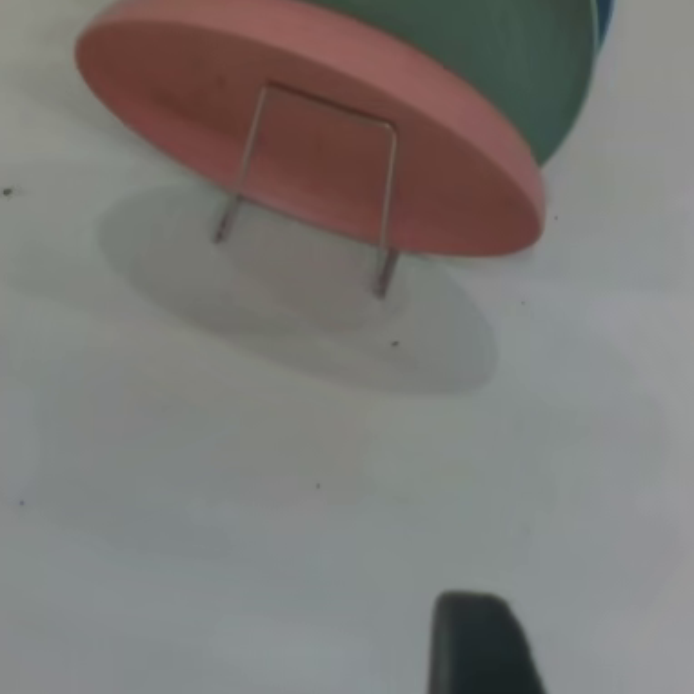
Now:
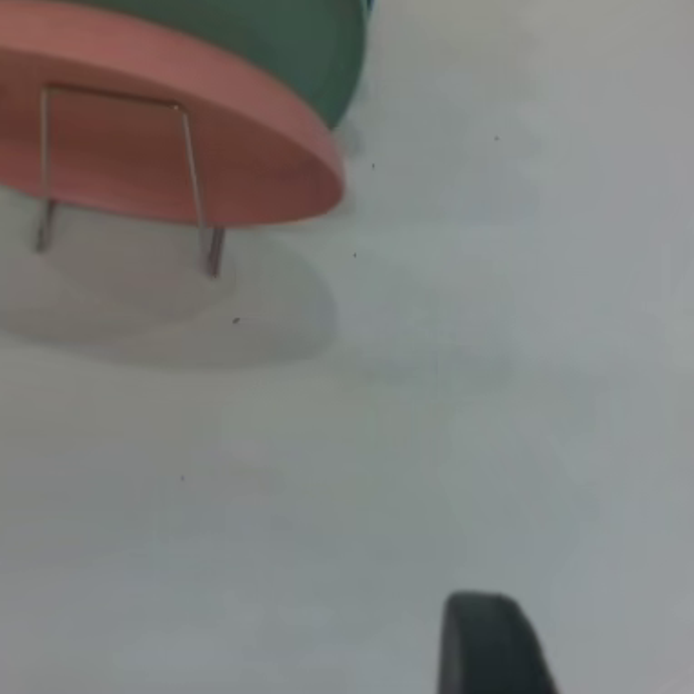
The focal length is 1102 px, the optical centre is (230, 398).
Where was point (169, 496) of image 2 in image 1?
[302, 500]
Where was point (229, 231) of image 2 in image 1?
[403, 257]
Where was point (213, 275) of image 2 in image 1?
[380, 296]
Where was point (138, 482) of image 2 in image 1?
[275, 480]
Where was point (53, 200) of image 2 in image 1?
[241, 197]
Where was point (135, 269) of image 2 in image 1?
[306, 277]
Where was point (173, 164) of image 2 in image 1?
[367, 181]
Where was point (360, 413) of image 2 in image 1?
[505, 458]
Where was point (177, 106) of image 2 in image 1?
[389, 123]
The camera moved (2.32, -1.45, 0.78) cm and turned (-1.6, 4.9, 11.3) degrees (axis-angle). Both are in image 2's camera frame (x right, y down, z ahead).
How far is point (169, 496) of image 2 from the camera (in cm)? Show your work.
Same point in image 1: (302, 500)
Lens distortion: small
With the camera's turn undone = (302, 500) rotated by (1.6, -4.9, -11.3) degrees = (224, 462)
Parallax in x = 224 − 169 = 55 px
Pixels from centre = 224 − 230 = -6 px
Depth = (focal length × move right − pixels from centre × move ahead) ÷ parallax = (1102 × 2.32 − (-6) × 0.78) ÷ 55 = (2556.64 − (-4.68)) ÷ 55 = 2561.32 ÷ 55 = 46.6 cm
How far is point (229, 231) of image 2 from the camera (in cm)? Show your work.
Same point in image 1: (403, 257)
Lens distortion: small
With the camera's turn undone = (403, 257) rotated by (1.6, -4.9, -11.3) degrees = (275, 205)
Parallax in x = 275 − 229 = 46 px
Pixels from centre = 275 − 230 = 45 px
Depth = (focal length × move right − pixels from centre × move ahead) ÷ parallax = (1102 × 2.32 − 45 × 0.78) ÷ 46 = (2556.64 − 35.1) ÷ 46 = 2521.54 ÷ 46 = 54.8 cm
